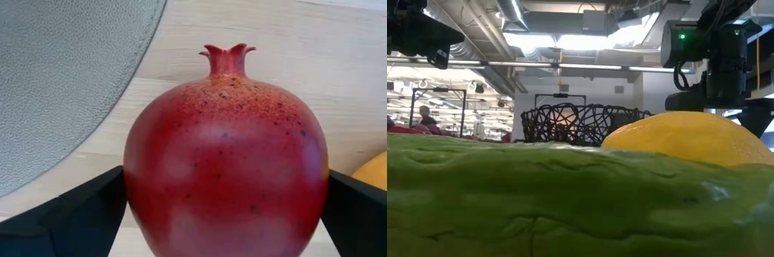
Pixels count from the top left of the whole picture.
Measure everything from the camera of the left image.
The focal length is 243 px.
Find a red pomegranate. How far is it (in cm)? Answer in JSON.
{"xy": [227, 162], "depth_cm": 6.6}
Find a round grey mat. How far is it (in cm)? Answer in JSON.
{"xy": [35, 82], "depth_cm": 13.7}
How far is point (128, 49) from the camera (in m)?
0.134
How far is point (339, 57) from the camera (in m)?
0.135
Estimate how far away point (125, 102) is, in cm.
14.0
